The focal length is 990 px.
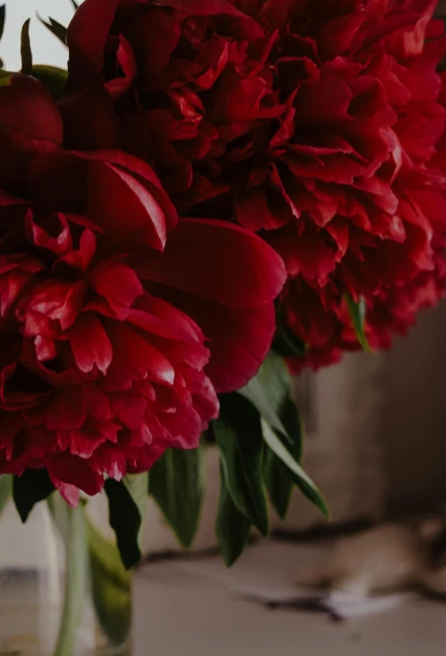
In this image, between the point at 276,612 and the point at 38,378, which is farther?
the point at 276,612

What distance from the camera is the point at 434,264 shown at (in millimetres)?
447

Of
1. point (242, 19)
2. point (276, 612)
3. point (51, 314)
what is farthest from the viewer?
point (276, 612)

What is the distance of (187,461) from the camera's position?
1.57 feet

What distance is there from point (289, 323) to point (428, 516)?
0.51 meters

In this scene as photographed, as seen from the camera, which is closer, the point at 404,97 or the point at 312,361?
the point at 404,97

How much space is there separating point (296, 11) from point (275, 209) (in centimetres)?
8

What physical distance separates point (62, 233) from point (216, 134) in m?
0.07

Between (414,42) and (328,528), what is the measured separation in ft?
1.81

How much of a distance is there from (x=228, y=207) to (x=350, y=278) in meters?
0.06

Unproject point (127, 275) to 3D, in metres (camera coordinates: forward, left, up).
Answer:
(0.31, 0.03, 0.02)

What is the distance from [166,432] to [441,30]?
208 millimetres

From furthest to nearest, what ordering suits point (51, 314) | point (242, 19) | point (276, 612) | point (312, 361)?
point (276, 612), point (312, 361), point (242, 19), point (51, 314)

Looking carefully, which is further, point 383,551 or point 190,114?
point 383,551

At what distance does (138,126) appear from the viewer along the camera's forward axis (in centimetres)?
35

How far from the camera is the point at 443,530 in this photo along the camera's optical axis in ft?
2.45

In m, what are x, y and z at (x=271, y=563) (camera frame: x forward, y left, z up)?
(0.79, -0.04, -0.19)

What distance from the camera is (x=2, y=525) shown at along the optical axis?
0.49 m

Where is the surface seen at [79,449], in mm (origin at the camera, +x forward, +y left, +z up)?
(311, 45, -38)

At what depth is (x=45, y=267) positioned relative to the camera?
1.03 feet

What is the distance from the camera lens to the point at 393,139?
355 mm

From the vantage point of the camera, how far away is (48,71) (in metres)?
0.39

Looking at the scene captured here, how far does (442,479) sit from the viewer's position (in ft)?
3.13
